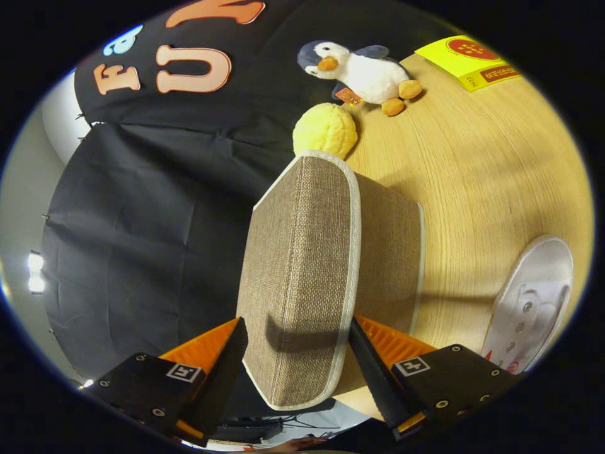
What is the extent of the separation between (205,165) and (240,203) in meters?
0.278

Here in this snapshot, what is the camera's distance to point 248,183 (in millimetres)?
960

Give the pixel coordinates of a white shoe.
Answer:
(532, 302)

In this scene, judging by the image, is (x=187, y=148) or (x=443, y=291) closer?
(x=443, y=291)

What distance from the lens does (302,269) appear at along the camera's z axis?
0.129 meters

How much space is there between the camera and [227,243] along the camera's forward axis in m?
0.846

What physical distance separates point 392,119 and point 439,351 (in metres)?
0.397

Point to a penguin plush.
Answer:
(365, 72)

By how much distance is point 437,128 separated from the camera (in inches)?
8.74

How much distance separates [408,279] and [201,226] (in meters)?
0.827

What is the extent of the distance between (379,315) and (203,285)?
784 mm

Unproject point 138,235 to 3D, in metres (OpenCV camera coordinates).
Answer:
(-0.706, 0.033, 0.689)

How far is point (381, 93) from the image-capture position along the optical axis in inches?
10.56

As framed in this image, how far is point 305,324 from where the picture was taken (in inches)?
4.75

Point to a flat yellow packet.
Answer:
[472, 61]

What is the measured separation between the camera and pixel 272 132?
860 mm

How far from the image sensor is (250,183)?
965 millimetres

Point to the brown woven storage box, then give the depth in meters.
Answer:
(391, 252), 0.190 meters

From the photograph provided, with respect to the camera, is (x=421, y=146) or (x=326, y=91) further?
(x=326, y=91)

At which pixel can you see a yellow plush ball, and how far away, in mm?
(324, 129), 355 mm

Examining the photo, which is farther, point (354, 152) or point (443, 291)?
point (354, 152)

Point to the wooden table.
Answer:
[488, 164]

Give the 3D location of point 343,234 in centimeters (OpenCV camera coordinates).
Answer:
(2.9, 0.6, 14.3)
